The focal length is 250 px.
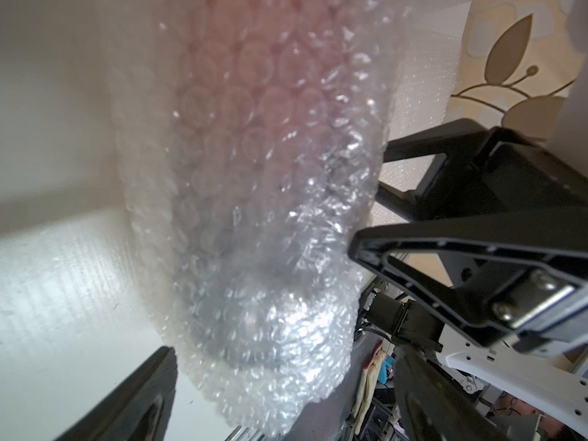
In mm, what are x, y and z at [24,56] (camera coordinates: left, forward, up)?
(98, 86, 56)

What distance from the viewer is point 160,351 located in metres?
0.086

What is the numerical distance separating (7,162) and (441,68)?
1.869ft

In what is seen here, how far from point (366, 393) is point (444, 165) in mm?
782

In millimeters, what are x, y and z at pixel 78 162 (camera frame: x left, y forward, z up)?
(96, 106, 24)

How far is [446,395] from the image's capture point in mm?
71

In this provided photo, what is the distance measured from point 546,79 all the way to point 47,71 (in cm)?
72.4

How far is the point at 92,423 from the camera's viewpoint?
0.193 feet

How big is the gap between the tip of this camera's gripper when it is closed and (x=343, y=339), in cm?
5.9

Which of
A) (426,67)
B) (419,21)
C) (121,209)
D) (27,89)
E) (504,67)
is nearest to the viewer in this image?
(27,89)

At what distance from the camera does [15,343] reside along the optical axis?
108mm

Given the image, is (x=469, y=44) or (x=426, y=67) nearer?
(x=426, y=67)

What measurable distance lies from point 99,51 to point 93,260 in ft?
0.298

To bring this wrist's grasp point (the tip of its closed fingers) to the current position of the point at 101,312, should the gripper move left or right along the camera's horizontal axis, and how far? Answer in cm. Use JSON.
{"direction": "left", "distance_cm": 10.3}

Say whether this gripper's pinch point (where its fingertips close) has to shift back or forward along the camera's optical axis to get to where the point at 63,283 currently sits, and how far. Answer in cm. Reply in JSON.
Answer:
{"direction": "forward", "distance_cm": 2.0}

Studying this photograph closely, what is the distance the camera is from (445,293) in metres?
0.123

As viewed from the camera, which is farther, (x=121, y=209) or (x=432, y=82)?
(x=432, y=82)

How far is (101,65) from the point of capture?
0.334 feet

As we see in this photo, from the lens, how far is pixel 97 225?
11.9 centimetres

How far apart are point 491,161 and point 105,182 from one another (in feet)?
0.690

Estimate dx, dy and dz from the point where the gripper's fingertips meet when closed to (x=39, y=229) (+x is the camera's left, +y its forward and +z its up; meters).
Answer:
(0.108, 0.007, 0.046)

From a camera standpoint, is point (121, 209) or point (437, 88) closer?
point (121, 209)

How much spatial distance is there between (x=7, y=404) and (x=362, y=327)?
1.675 feet

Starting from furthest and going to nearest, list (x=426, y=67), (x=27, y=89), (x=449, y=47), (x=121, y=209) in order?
(x=449, y=47)
(x=426, y=67)
(x=121, y=209)
(x=27, y=89)

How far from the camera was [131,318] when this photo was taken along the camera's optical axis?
0.146m

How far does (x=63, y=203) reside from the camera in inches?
4.19

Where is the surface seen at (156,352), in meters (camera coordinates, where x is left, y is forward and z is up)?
(0.049, 0.086, -0.044)
